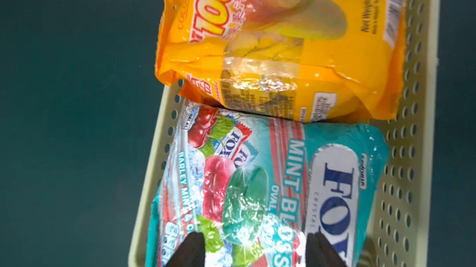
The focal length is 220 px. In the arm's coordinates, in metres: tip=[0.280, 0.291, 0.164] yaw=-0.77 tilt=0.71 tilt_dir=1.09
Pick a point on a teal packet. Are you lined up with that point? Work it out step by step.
Teal packet: pixel (252, 180)
Going straight down, the gripper lands at: (269, 222)
Error right in the image ~ -0.011 m
Error up in the image ~ 0.024 m
Image right, in the arm's axes = (cos(yaw), sin(yaw)) = (cos(-0.77), sin(-0.77)) = (0.718, -0.696)
Image up, in the arm's axes = (-sin(yaw), cos(yaw)) = (0.696, 0.718)
Move = error right * image right + error up * image up = -0.011 * (0.718, -0.696) + 0.024 * (0.696, 0.718) = (0.009, 0.025) m
Goal = tip + move = (0.280, 0.291) + (0.009, 0.025) = (0.289, 0.316) m
Distance to move = sqrt(0.009**2 + 0.025**2) = 0.027 m
Lined up (within 0.02 m)? 0.027 >= 0.02, so no
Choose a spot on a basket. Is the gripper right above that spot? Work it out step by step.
Basket: pixel (406, 166)
Going straight down, the gripper lands at: (269, 222)
Error right in the image ~ 0.100 m
Error up in the image ~ 0.034 m
Image right, in the arm's axes = (cos(yaw), sin(yaw)) = (cos(-0.77), sin(-0.77)) = (0.718, -0.696)
Image up, in the arm's axes = (-sin(yaw), cos(yaw)) = (0.696, 0.718)
Move = error right * image right + error up * image up = 0.100 * (0.718, -0.696) + 0.034 * (0.696, 0.718) = (0.095, -0.045) m
Goal = tip + move = (0.280, 0.291) + (0.095, -0.045) = (0.375, 0.246) m
Distance to move = sqrt(0.095**2 + (-0.045)**2) = 0.105 m
Lined up (within 0.02 m)? 0.105 >= 0.02, so no
